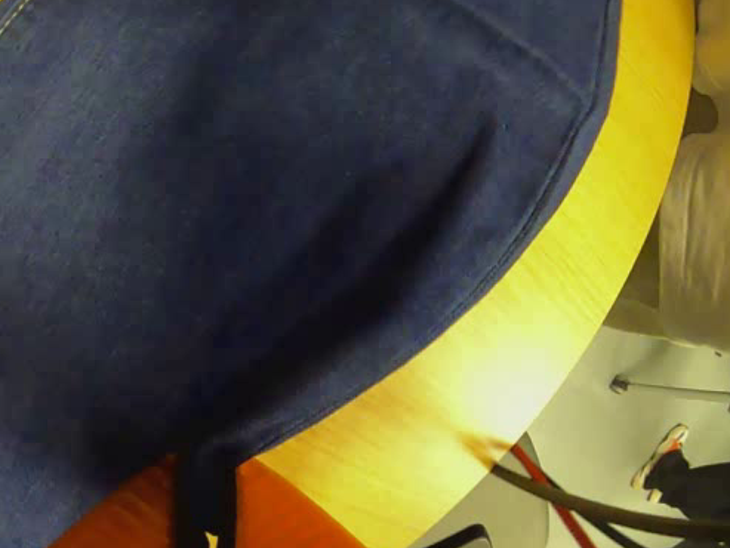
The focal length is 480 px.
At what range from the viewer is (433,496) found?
6.59 inches

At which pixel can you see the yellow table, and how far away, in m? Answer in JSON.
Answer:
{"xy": [524, 354], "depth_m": 0.170}

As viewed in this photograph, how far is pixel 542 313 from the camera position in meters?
0.170

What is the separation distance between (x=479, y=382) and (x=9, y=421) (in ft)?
0.526

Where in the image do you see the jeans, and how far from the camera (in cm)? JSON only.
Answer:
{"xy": [185, 162], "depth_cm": 12.2}

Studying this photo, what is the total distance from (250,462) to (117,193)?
9.9 cm

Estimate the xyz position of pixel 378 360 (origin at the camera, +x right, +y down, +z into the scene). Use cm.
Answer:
(0.5, 3.0, 14.5)

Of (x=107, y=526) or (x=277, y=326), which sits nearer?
(x=107, y=526)

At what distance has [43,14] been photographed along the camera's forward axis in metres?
0.101

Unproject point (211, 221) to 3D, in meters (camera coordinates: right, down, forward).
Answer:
(-0.042, -0.017, 0.126)

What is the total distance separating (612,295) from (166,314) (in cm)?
17.3

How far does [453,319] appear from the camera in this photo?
6.04 inches

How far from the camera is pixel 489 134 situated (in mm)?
149

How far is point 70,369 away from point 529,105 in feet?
0.595

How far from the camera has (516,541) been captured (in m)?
0.569

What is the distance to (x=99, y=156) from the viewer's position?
4.48 inches

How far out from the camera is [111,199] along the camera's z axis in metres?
0.116

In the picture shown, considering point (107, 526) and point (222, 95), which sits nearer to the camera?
point (107, 526)

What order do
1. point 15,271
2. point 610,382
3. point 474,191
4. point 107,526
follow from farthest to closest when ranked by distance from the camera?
point 610,382 > point 474,191 > point 15,271 > point 107,526
